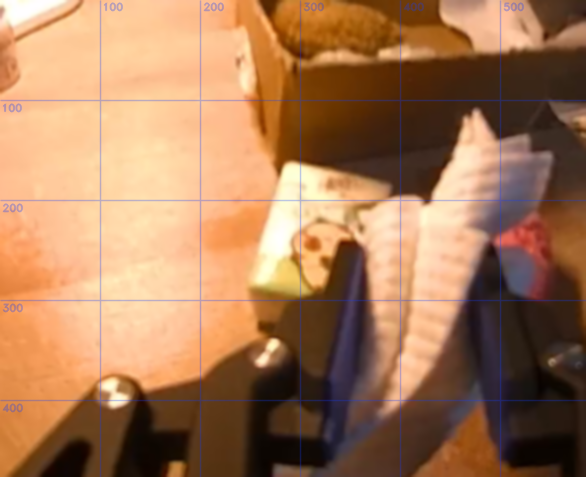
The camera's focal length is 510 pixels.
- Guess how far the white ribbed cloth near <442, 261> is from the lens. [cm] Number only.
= 10.6
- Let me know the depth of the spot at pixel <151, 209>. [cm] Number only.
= 22.2
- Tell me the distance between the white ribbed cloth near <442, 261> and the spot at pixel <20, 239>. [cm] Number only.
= 18.2
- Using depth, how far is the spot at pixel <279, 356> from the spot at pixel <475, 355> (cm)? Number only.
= 4.1
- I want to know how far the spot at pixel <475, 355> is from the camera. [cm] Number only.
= 9.8
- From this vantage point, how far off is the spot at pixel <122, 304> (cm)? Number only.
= 19.4
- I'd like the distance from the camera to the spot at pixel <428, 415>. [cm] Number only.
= 9.9
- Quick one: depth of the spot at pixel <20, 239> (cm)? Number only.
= 20.5
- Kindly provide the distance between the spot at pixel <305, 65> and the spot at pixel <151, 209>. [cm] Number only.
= 9.5
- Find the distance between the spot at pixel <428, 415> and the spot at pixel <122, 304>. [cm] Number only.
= 13.3
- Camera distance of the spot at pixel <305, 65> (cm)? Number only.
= 18.0
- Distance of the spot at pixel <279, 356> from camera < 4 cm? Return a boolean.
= false
